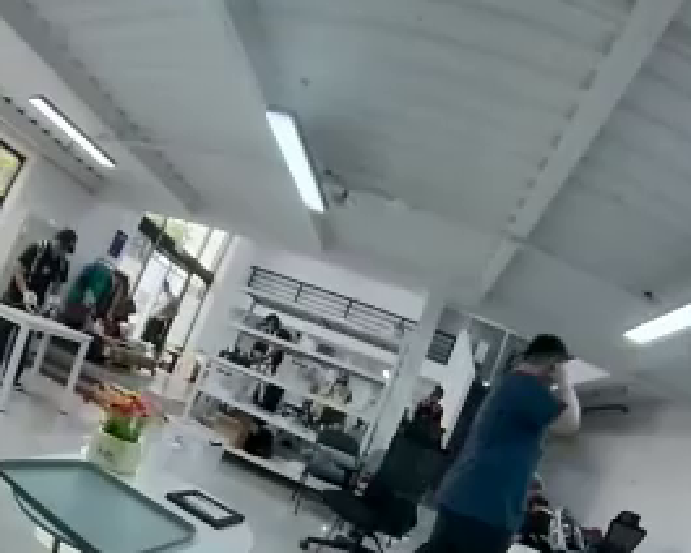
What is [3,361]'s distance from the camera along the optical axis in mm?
3048

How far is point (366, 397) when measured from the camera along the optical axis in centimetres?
405.4

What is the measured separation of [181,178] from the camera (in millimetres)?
4844

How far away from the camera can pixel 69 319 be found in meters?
5.043

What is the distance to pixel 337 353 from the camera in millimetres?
4253

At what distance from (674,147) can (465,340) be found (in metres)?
3.245

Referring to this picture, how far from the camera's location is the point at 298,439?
13.092 ft

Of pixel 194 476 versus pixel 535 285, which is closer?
pixel 194 476

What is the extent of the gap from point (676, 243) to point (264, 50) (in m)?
2.945

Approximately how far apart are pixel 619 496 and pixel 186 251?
6.795 meters

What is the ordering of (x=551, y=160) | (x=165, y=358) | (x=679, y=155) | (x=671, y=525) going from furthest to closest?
(x=165, y=358), (x=671, y=525), (x=551, y=160), (x=679, y=155)

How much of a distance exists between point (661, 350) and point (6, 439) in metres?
5.816

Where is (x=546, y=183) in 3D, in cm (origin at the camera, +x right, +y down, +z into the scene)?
(123.2, -63.3, 241.8)

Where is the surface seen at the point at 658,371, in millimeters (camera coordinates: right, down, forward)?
(3729, 870, 3887)

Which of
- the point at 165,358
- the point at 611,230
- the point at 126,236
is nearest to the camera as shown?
the point at 611,230

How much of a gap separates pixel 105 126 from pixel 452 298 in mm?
4044

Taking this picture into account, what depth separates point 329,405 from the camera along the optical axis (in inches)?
152.35

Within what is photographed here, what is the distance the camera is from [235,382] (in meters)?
4.013

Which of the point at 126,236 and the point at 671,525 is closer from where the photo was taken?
the point at 671,525

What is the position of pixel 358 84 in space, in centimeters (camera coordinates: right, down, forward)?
(7.9, -123.3, 258.2)

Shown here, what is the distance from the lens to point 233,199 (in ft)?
16.043

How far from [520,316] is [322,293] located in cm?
239.2
